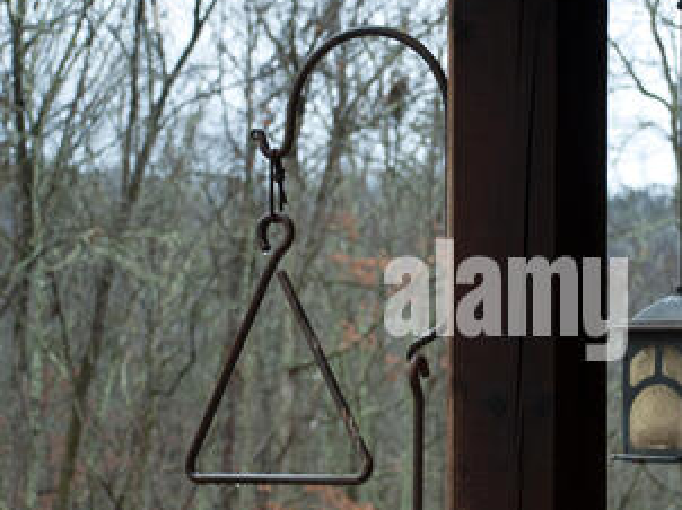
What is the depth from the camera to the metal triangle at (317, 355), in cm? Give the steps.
Opposite edges: (278, 213), (278, 484)
Physical span across the line of sight ≈ 32.8 cm
Span in the image = 484 − 213 = 271 px
Focal length ≈ 2470 px
Distance from the camera = focal length × physical span / span in the image = 2470 × 32.8 / 271 = 299.0 cm
